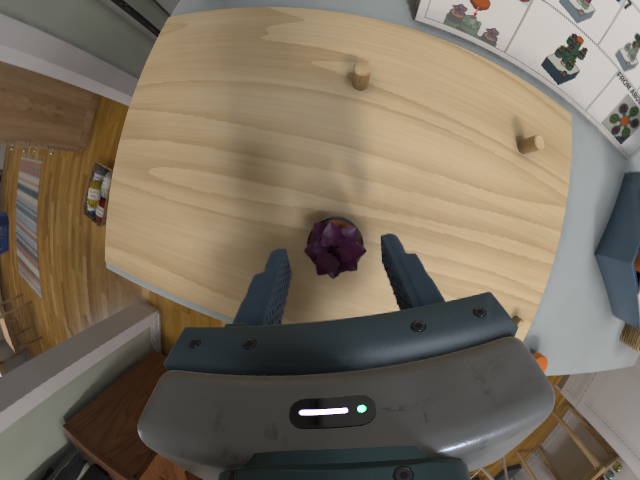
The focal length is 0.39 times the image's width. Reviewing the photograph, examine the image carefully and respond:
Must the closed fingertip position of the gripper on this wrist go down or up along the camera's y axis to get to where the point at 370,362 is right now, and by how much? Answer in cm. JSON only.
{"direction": "down", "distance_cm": 2.1}

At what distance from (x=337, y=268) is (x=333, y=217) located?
0.114ft

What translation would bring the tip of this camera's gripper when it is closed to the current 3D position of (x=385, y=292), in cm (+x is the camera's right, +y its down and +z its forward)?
(5.0, 3.8, 5.8)

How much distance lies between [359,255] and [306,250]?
0.036 m

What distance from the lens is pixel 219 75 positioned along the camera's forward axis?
8.05 inches

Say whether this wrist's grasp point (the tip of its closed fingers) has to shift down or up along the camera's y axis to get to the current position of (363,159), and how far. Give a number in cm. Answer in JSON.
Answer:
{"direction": "up", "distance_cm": 7.9}

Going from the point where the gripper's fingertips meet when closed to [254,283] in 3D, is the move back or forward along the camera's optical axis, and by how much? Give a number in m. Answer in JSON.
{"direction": "back", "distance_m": 0.037}

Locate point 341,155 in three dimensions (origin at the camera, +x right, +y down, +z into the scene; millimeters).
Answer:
(19, -73, 208)

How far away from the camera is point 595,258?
0.201 m

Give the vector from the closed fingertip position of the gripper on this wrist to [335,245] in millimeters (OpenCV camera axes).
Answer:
(1, -6, 6)

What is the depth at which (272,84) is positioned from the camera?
203 millimetres

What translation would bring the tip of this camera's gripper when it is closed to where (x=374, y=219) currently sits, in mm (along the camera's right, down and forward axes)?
(37, -28, 50)

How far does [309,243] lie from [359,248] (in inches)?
1.65

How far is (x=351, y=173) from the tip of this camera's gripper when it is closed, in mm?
83

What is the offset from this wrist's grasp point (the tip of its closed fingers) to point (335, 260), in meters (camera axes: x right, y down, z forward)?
(0.000, 0.003, -0.011)

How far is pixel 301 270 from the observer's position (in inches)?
8.84

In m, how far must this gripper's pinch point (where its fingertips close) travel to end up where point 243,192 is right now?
0.111

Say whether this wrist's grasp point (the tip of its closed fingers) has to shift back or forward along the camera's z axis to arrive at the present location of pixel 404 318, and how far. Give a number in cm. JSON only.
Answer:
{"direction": "back", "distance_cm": 9.3}

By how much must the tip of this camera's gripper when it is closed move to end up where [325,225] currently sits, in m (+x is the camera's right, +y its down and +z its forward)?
(-0.006, -0.019, 0.000)

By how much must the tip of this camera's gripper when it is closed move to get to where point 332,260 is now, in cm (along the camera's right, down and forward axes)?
(-0.2, 0.3, -1.1)
